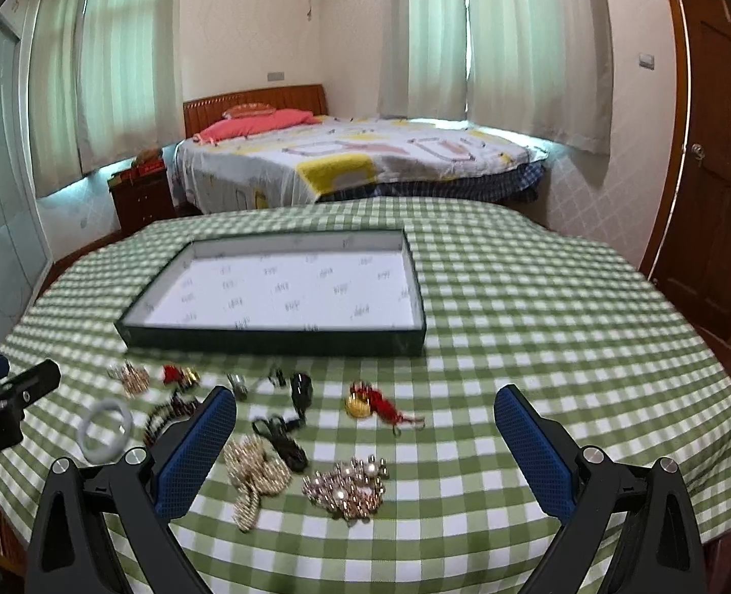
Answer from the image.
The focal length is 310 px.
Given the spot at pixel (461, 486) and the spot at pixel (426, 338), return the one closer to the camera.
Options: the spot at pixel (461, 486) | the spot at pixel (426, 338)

the spot at pixel (461, 486)

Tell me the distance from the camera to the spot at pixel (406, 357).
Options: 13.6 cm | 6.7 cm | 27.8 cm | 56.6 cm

27.8 cm

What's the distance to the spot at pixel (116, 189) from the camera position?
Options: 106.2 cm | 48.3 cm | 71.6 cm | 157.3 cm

157.3 cm

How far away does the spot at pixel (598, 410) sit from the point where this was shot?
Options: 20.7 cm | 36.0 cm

20.7 cm

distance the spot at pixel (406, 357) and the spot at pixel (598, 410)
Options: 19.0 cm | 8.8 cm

19.0 cm

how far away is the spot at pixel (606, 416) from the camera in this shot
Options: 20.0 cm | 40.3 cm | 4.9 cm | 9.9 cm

20.0 cm

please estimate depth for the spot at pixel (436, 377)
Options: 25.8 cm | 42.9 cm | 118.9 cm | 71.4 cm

25.8 cm

